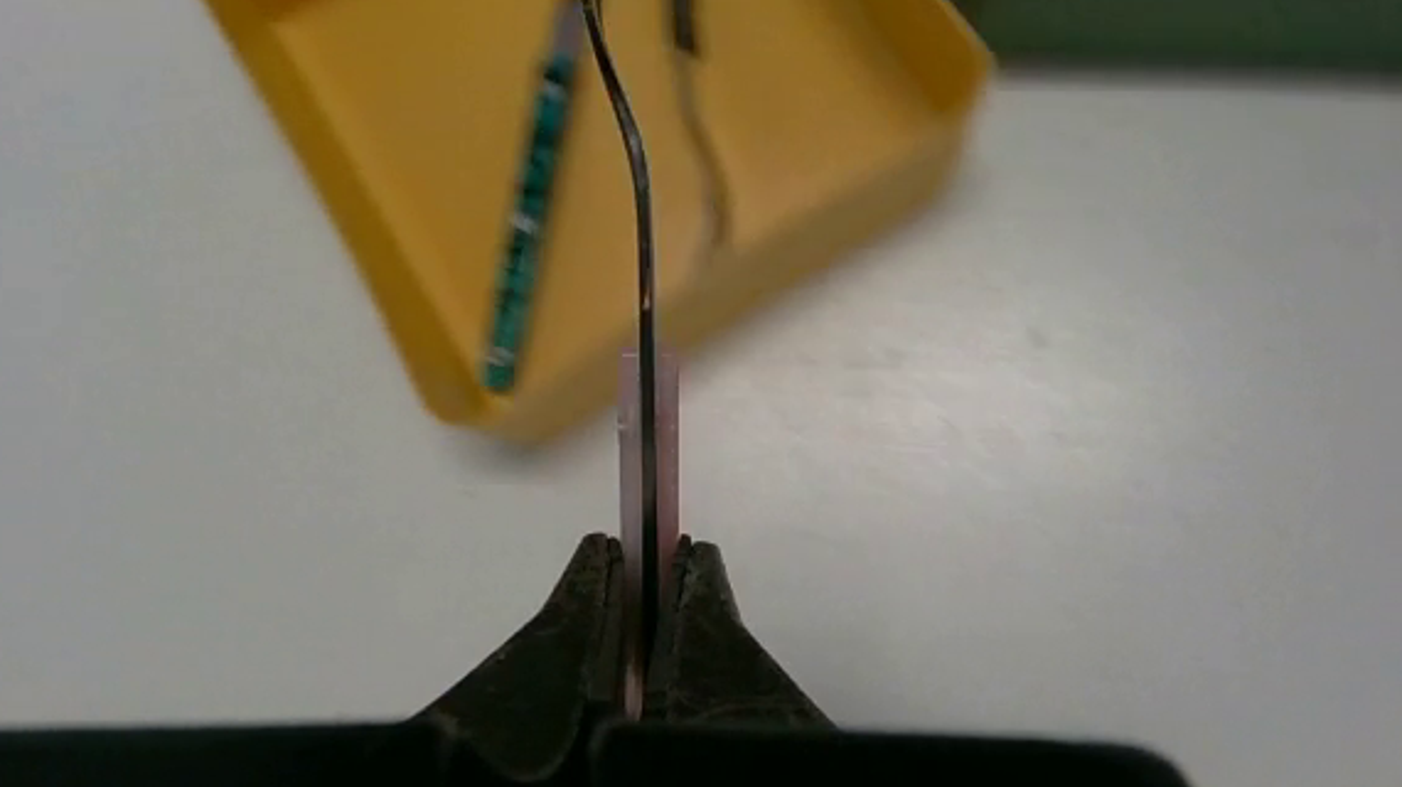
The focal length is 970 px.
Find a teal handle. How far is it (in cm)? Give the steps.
Pixel: (522, 254)
Edges: (496, 389), (559, 53)
Size in pixels = sqrt((559 - 496)**2 + (389 - 53)**2) = 342 px
Real size ~ 11.7 cm
Depth = focal length * real size / size in pixels = 970 * 11.7 / 342 = 33.2 cm
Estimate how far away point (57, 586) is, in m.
0.352
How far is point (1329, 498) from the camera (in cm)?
28.1
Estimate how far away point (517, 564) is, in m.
0.321
